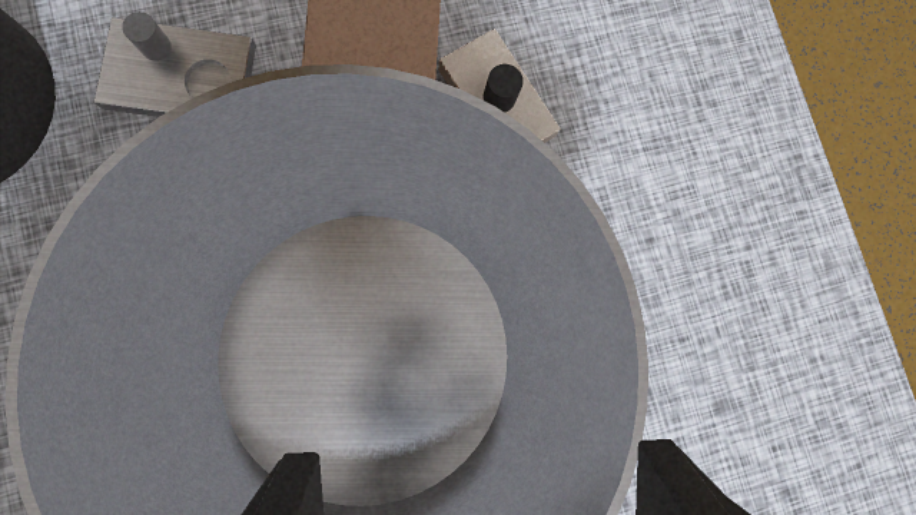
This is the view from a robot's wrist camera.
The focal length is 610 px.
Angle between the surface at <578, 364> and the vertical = 13 degrees
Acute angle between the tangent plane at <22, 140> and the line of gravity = 0 degrees
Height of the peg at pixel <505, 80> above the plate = 0.8 in
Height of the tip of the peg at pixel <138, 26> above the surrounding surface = 0.8 in
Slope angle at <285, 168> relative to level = 73 degrees
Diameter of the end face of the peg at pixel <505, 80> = 0.7 in
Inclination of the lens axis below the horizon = 81 degrees
